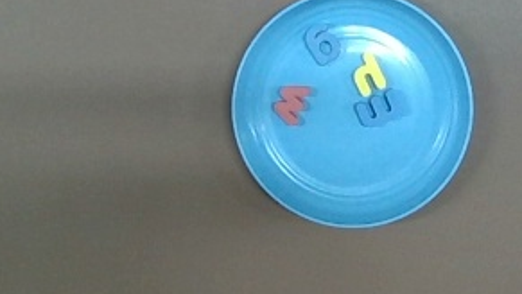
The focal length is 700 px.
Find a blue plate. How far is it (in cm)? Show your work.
Position in the image: (354, 86)
Opposite edges: (232, 108), (472, 108)
Apparent span = 472 - 232 = 240 px
Actual span ≈ 19.6 cm
Depth = focal length · actual span / apparent span = 700 · 19.6 / 240 = 57.2 cm
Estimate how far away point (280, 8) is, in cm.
58.4
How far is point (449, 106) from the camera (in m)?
0.578
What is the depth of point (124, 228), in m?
0.605
